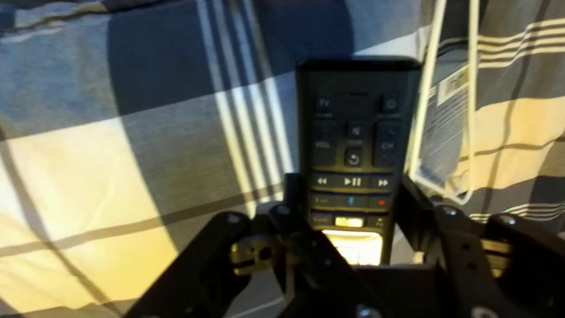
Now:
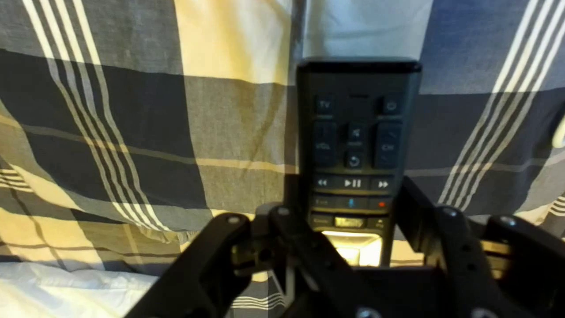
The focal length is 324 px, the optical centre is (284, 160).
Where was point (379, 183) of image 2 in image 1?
moved
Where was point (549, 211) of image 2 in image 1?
hidden
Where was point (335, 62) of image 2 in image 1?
moved
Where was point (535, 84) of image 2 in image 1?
hidden
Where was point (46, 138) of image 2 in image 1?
out of view
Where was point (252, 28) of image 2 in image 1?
[33, 284]
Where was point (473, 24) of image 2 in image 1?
hidden
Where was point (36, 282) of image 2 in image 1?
out of view
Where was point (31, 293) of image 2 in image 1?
out of view
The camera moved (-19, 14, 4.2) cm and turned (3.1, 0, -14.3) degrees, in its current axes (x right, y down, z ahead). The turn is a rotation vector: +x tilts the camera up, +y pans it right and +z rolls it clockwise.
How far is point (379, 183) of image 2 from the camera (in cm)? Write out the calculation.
In image 1: it moved, so can't triangulate
Estimated depth: about 14.5 cm
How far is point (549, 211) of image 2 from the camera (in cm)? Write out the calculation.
In image 1: hidden, so can't triangulate
Estimated depth: about 35.0 cm
